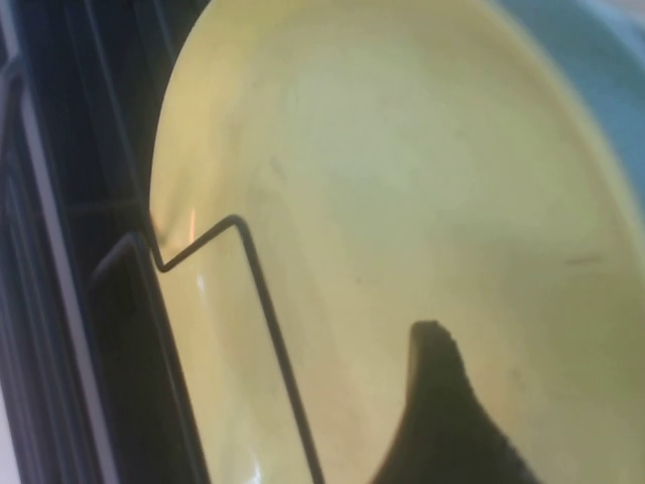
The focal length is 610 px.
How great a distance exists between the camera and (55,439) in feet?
0.70

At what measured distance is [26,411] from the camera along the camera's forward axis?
0.21 meters

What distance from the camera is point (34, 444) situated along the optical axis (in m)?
0.21

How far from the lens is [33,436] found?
21.2 cm

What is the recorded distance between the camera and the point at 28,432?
212 millimetres
